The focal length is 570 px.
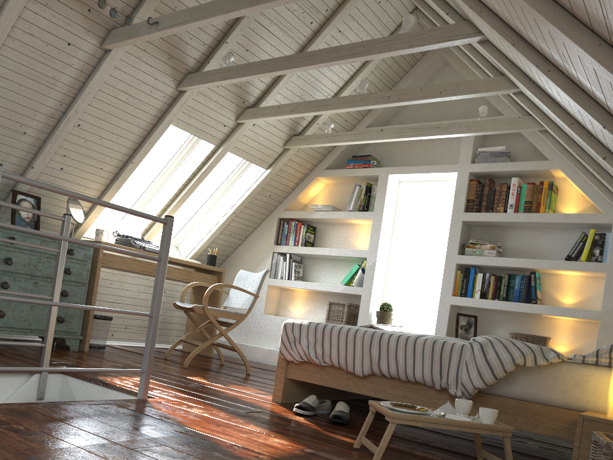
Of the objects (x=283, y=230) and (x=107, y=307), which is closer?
(x=107, y=307)

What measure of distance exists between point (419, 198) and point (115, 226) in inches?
105

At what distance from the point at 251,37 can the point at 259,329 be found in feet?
8.56

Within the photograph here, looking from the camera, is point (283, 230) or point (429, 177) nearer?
point (429, 177)

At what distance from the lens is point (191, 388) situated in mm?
3008

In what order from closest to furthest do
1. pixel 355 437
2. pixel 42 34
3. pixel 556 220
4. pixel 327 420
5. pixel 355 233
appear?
pixel 355 437
pixel 327 420
pixel 42 34
pixel 556 220
pixel 355 233

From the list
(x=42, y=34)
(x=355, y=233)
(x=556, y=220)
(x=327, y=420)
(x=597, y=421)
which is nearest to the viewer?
(x=597, y=421)

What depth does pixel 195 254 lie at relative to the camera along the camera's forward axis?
5476 mm

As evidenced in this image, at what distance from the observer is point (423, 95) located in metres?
3.64

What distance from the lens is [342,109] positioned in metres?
3.98

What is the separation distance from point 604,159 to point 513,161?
221cm

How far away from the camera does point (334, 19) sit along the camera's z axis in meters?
4.24

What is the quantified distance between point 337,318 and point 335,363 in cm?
219

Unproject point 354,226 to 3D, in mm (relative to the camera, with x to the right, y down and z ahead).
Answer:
(438, -25, 5306)

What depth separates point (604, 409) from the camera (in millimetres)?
2100

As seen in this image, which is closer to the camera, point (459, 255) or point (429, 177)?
point (459, 255)

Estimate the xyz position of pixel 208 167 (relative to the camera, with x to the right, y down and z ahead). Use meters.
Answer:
(-0.79, -0.49, 4.69)

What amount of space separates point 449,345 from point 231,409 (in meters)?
1.02

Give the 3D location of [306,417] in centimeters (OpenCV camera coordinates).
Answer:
(0, 87, 260)

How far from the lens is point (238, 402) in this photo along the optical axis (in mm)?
2751

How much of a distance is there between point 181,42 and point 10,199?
5.18 feet

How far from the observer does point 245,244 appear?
5.75 metres

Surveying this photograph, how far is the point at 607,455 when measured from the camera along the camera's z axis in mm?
1592
